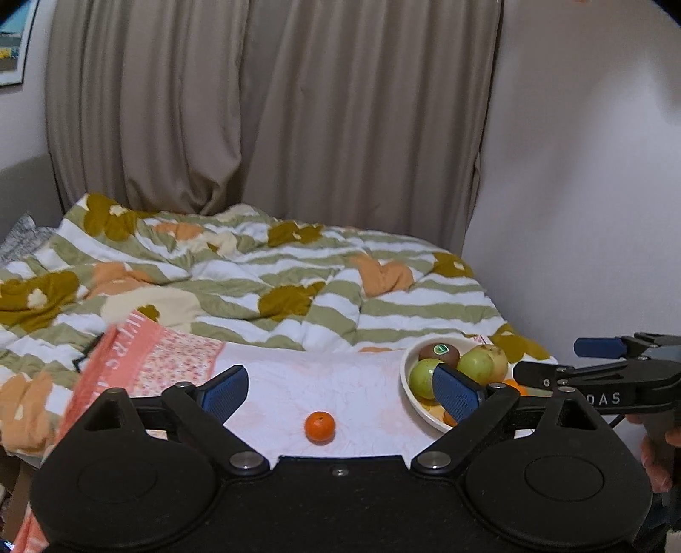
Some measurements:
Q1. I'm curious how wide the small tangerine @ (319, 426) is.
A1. 3.7 centimetres

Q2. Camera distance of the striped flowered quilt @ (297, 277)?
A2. 98.8 centimetres

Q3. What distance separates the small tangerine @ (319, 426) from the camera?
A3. 33.8 centimetres

